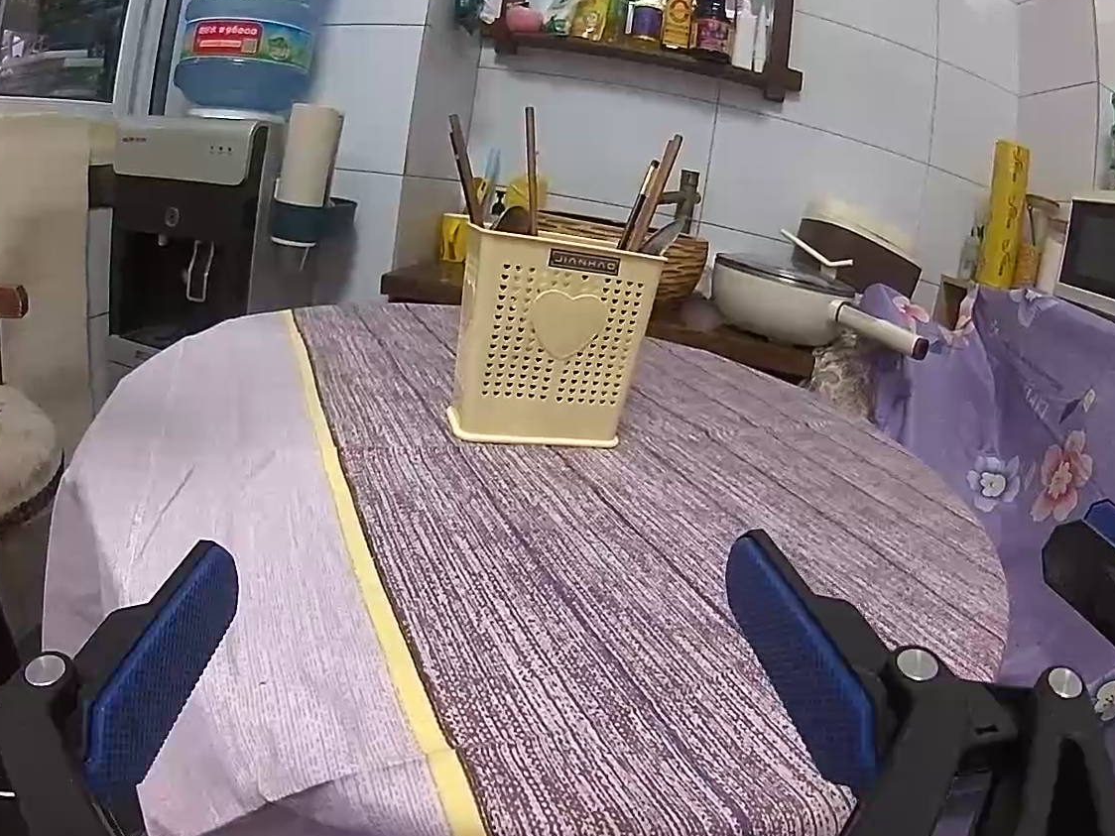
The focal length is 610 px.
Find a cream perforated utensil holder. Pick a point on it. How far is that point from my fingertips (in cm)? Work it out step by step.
Where the fingertips would meet: pixel (479, 524), depth ≈ 13.1 cm
Cream perforated utensil holder: pixel (553, 311), depth ≈ 42.5 cm
Ahead = object depth − fingertip depth = 42.5 − 13.1 = 29.4 cm
Right of the fingertips ≈ 5.1 cm
Down from the fingertips ≈ -7.3 cm
Straight-line distance = √(ahead² + right² + down²) = √(29.4² + 5.1² + (-7.3)²) = 30.7 cm
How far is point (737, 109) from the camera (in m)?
1.27
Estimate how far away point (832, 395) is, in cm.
94.3
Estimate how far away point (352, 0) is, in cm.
102.5
